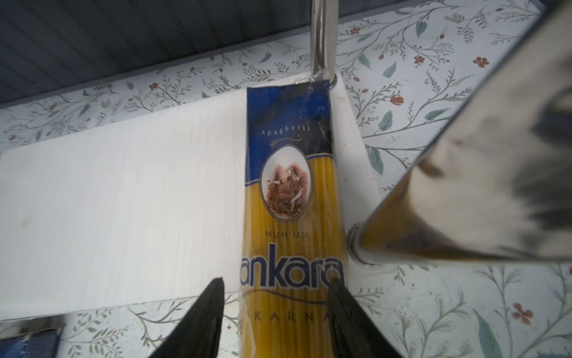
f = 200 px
### Please report the distance between the lens and the spot at (401,17). Give it in millimetres. Just the number.
320

### Determine the distance from the spot at (401,17) to the spot at (138,333). Give it in millimetres. Just the number.
540

### Distance of the spot at (173,130) from the lens? Give it in millimetres. Just the number.
231

### checking depth order, the spot at (166,220) or the spot at (291,163) nearer the camera?
spot at (291,163)

